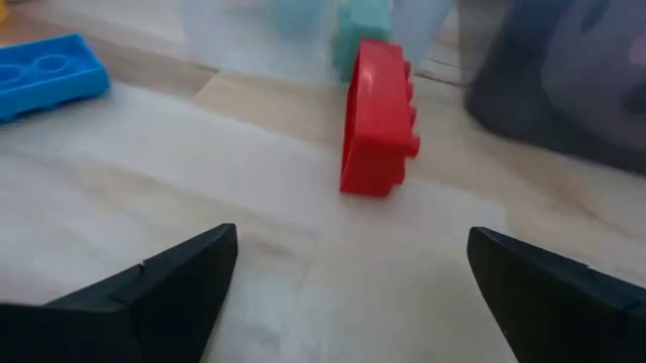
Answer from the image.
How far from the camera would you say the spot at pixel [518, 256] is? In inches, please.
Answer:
Roughly 3.3 inches.
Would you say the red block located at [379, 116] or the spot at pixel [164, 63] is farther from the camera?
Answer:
The spot at pixel [164, 63], it's more distant.
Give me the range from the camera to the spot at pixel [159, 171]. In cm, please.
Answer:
The depth is 11.5 centimetres.
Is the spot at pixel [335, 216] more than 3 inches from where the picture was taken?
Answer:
yes
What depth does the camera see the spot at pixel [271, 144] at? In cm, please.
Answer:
Its depth is about 13.2 centimetres.
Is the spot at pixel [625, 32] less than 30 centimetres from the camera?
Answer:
yes
